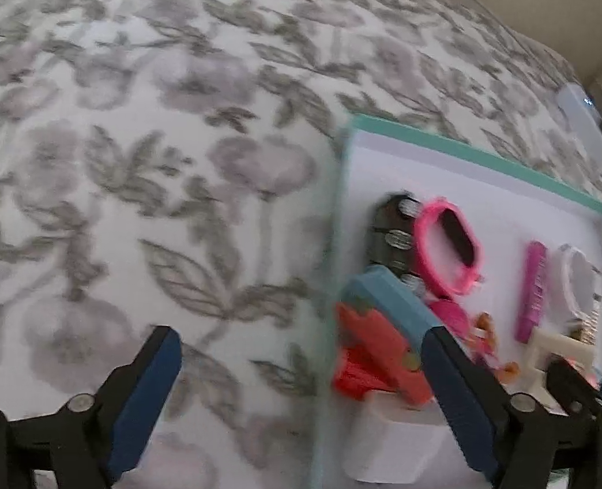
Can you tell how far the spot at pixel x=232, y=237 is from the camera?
8.1 inches.
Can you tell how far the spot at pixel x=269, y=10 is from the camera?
11.2 inches.
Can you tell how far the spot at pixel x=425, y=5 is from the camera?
13.5 inches.
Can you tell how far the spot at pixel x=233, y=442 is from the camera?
6.6 inches.
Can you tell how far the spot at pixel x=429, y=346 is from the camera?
4.0 inches.
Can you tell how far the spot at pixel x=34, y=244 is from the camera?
7.0 inches.
